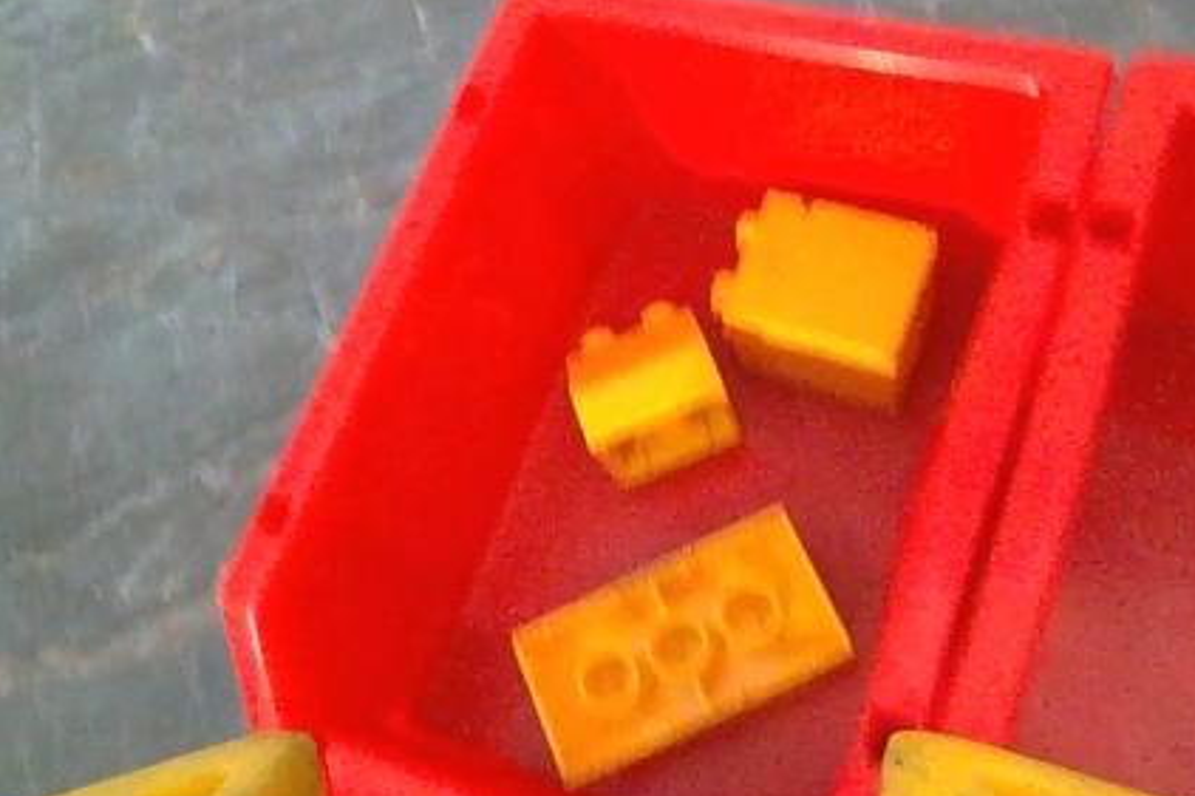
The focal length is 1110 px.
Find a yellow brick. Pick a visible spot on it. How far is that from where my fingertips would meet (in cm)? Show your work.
Where the fingertips would meet: pixel (602, 786), depth ≈ 9.3 cm
Yellow brick: pixel (720, 627), depth ≈ 22.5 cm
Forward = object depth - fingertip depth = 22.5 - 9.3 = 13.2 cm
Right of the fingertips ≈ 2.5 cm
Down from the fingertips ≈ 1.7 cm
Straight-line distance = √(forward² + right² + down²) = √(13.2² + 2.5² + 1.7²) = 13.5 cm
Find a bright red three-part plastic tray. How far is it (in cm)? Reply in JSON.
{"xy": [1162, 542], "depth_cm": 22.9}
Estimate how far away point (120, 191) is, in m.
0.349
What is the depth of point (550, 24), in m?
0.227
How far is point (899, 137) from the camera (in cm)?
22.0
